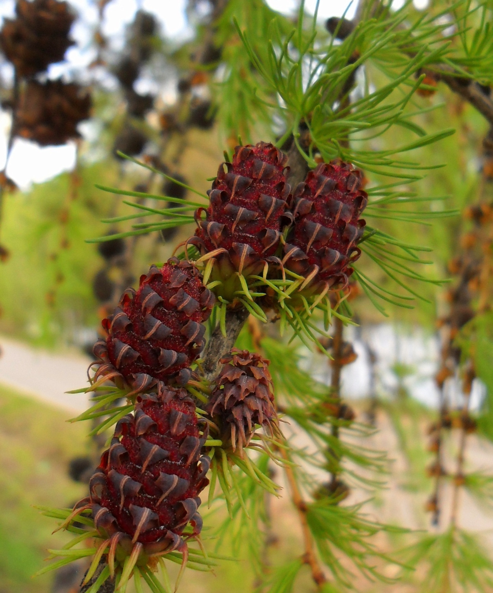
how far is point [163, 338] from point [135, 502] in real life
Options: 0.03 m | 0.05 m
0.03 m
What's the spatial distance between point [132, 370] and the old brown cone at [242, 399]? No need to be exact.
0.02 m
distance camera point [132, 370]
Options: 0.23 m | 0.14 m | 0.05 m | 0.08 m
0.14 m
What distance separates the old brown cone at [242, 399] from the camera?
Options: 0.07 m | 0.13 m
0.13 m
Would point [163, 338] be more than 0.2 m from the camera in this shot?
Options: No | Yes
No
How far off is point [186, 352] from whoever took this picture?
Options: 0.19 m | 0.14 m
0.14 m
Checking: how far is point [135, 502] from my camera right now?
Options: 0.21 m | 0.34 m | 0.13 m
0.13 m
